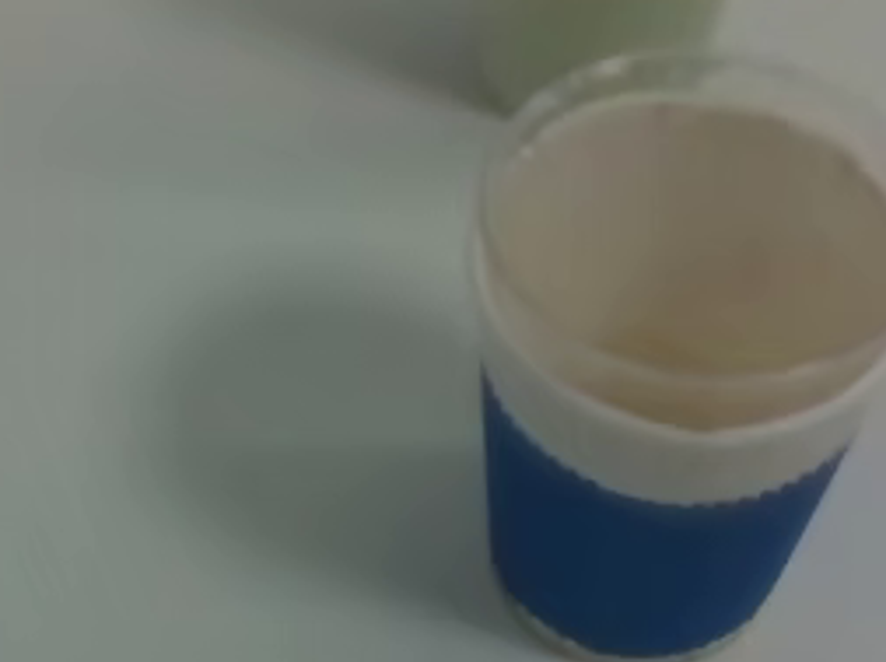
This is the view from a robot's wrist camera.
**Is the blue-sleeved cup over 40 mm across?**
Yes.

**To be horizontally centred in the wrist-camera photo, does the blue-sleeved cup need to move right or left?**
Left.

